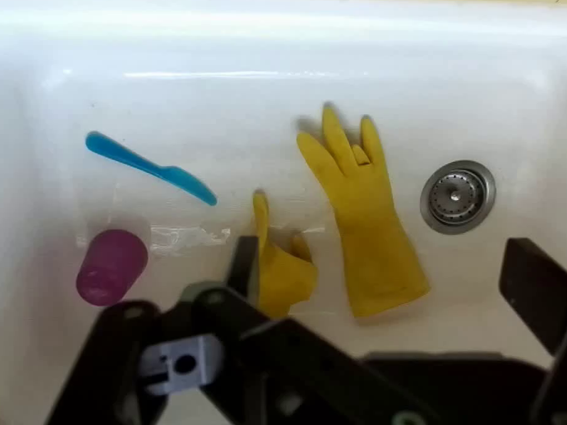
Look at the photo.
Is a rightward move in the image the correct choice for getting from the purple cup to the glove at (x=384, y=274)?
Yes
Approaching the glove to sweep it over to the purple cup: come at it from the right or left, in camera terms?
Right
